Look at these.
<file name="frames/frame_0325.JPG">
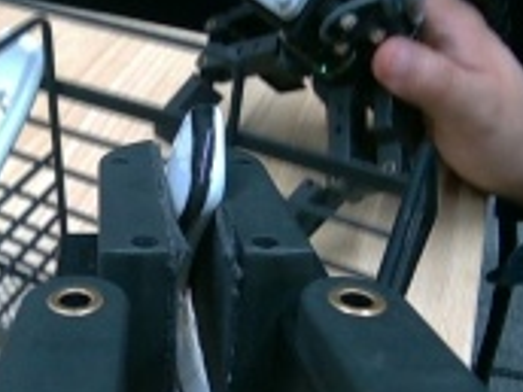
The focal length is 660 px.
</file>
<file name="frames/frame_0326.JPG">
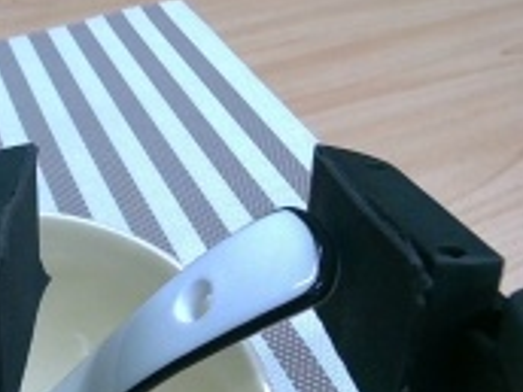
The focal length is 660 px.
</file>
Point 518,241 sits 10in from the camera.
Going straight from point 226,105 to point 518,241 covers 5in.
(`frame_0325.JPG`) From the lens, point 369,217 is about 14in away.
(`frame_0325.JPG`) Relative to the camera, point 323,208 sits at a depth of 12in.
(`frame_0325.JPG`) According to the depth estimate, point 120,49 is 18in from the camera.
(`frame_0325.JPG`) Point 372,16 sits 11in from the camera.
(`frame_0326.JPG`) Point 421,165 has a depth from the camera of 11in.
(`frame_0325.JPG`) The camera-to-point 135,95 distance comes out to 16in.
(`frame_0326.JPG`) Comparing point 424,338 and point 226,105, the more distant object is point 226,105.
